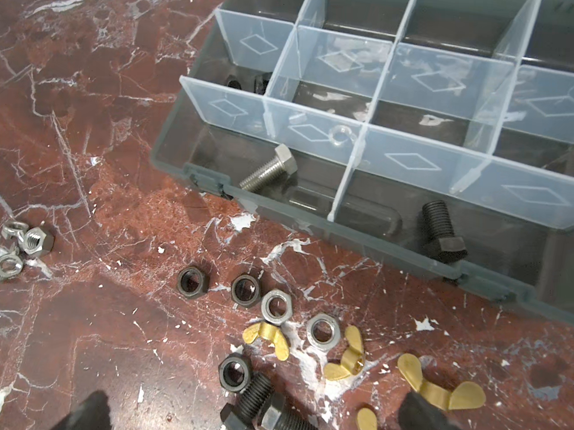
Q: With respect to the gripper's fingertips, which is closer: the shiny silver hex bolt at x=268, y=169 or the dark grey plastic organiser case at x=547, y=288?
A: shiny silver hex bolt
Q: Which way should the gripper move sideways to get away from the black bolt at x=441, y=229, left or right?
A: left
